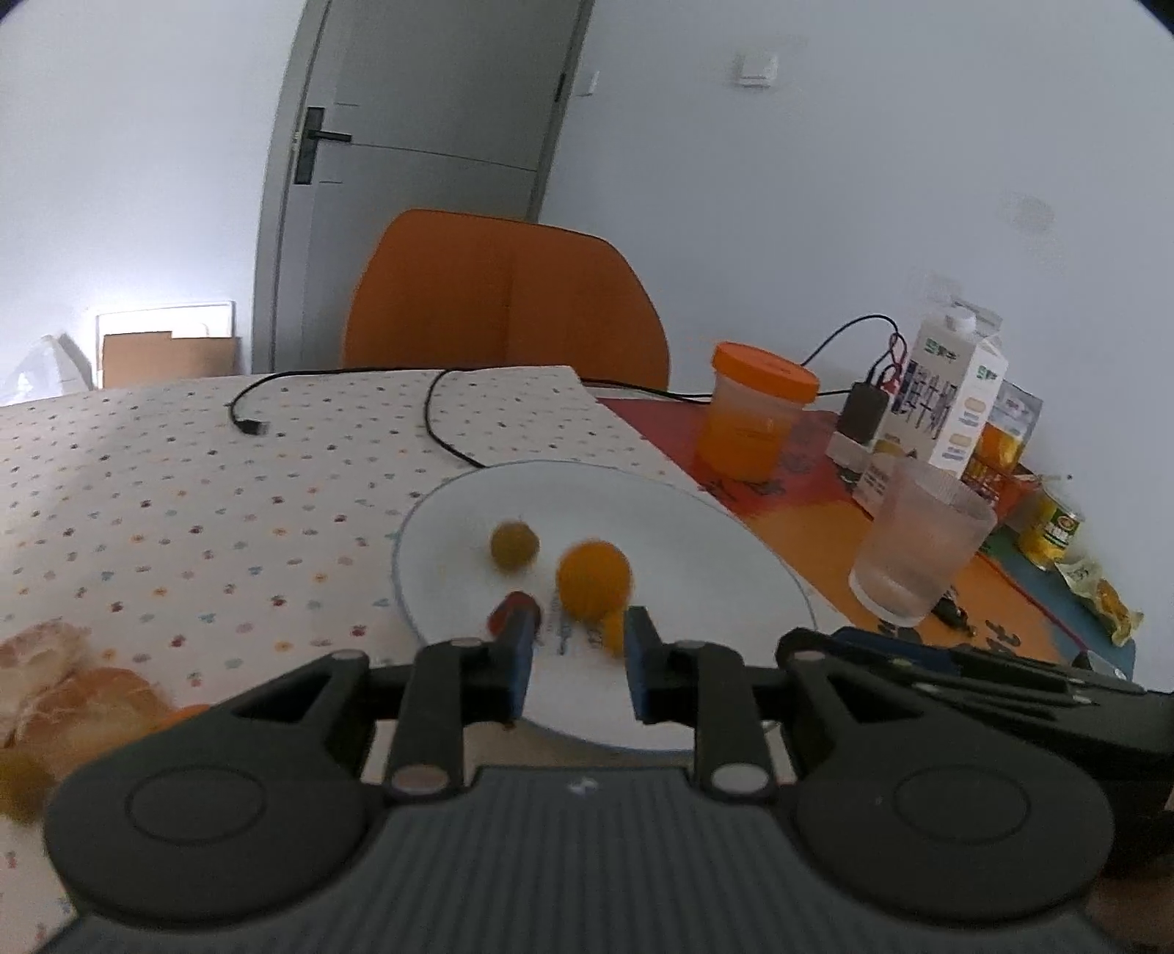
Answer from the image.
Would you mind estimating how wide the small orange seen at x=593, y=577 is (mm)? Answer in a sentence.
To fit around the small orange seen at x=593, y=577, the fingers should spread 36 mm.
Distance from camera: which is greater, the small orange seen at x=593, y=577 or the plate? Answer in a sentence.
When the small orange seen at x=593, y=577 and the plate are compared by camera distance, the farther is the plate.
